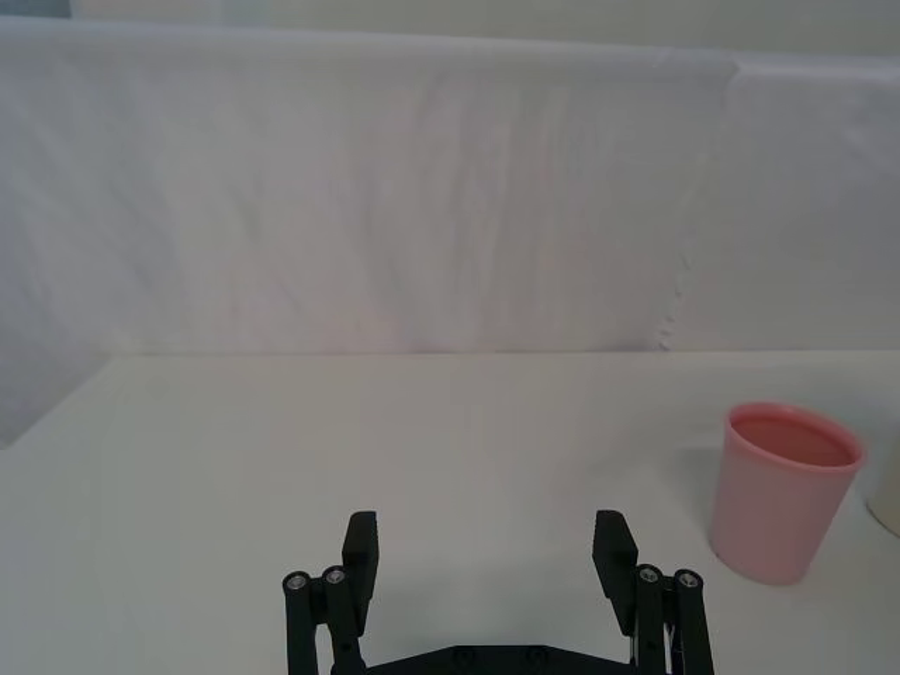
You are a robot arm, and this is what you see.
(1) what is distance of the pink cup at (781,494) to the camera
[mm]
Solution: 305 millimeters
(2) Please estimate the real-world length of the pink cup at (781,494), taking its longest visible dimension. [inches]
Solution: 4.2 inches
